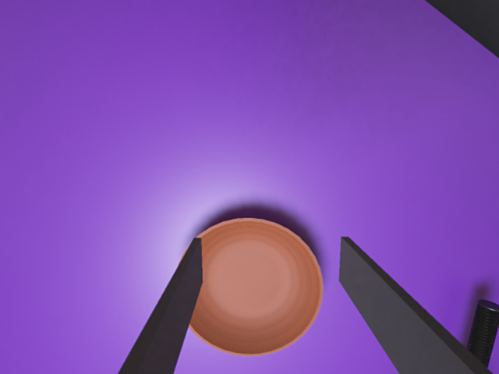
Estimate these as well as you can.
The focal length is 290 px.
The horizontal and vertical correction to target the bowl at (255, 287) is 0 in left and 4 in down.
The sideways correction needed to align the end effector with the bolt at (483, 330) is 9 in right.
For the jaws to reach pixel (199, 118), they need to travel 2 in left, 3 in up and 7 in forward.
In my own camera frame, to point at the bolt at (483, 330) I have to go down.
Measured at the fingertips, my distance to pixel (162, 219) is 8 in.
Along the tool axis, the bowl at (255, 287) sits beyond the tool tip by 6 in.
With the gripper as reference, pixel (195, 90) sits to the left.
